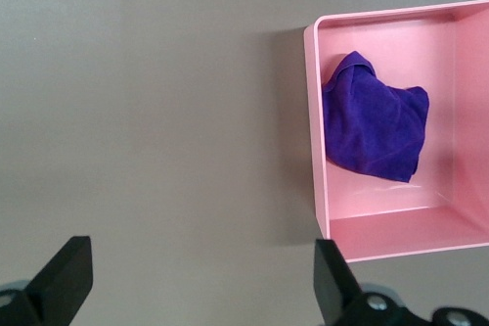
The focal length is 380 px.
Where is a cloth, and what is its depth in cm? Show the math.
Pixel: (374, 121)
Edge pixels: (358, 172), (381, 82)
Span in pixels = sqrt((381 - 358)^2 + (172 - 82)^2) = 93 px
Real span ≈ 13.7 cm
Distance from the camera = focal length * real span / span in pixels = 380 * 13.7 / 93 = 56.0 cm
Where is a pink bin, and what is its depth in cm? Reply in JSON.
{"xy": [450, 49], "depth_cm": 55.5}
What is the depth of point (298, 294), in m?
0.622
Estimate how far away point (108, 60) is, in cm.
54.3
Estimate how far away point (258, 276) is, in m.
0.614
